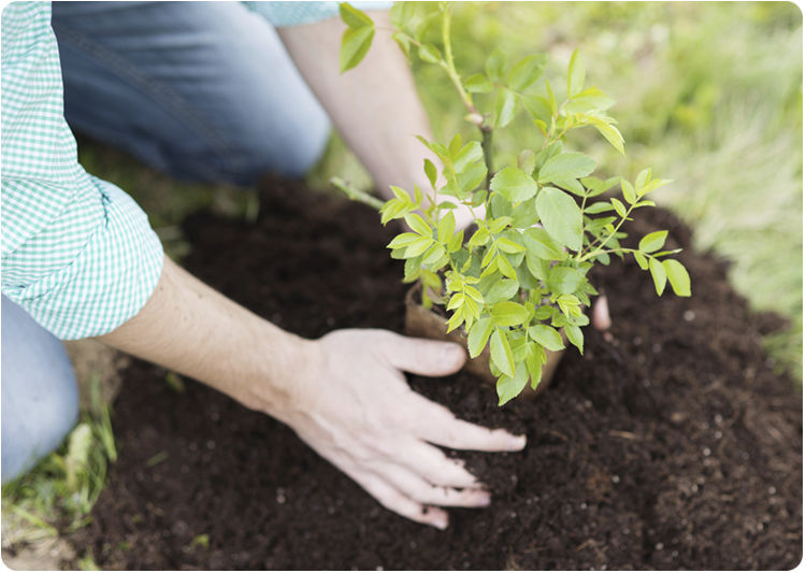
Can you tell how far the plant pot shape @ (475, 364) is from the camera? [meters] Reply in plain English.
The distance between the lens and the plant pot shape @ (475, 364) is 0.551 meters.
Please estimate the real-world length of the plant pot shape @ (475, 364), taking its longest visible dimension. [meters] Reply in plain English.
The longest visible dimension of the plant pot shape @ (475, 364) is 0.120 meters.
